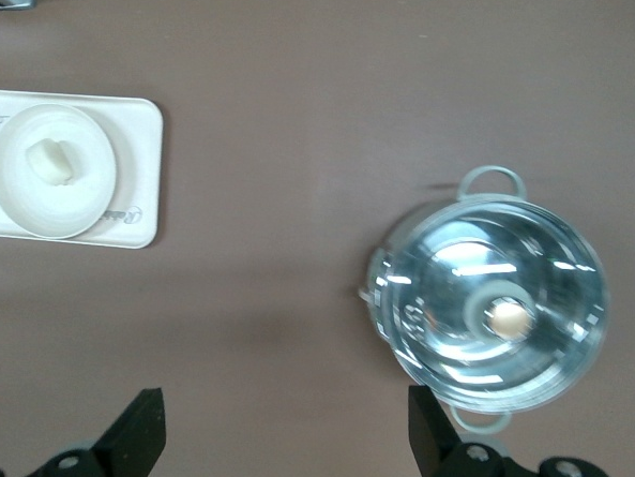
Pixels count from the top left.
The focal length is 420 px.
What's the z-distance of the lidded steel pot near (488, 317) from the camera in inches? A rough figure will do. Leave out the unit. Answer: 16
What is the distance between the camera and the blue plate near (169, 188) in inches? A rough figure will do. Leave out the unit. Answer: not in the image
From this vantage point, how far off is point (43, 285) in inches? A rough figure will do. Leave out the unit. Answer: 25
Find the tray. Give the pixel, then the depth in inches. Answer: (146, 124), 24 inches
